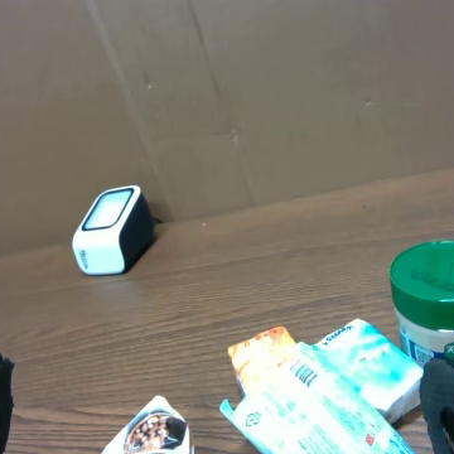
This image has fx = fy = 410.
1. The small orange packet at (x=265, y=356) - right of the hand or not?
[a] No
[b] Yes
[b]
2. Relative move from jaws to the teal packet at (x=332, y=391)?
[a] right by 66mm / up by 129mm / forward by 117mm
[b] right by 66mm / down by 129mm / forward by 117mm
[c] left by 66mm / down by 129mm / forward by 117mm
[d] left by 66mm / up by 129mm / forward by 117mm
[b]
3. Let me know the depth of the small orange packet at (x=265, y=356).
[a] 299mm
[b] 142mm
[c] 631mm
[a]
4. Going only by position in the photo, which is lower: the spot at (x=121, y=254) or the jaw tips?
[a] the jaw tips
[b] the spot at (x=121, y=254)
[a]
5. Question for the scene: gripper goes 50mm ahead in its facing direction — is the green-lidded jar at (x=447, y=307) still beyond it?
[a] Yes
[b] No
[a]
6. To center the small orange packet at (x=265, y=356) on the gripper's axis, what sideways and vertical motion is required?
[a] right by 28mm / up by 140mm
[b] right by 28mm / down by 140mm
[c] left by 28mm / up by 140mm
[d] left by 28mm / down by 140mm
[b]
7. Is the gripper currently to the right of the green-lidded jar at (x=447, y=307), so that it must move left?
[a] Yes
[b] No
[b]
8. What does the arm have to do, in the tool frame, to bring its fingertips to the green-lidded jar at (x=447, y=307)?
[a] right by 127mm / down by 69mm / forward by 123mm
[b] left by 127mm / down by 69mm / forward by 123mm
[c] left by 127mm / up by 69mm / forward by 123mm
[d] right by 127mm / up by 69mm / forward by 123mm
[a]
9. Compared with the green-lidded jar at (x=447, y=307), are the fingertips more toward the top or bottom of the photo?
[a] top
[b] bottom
[b]
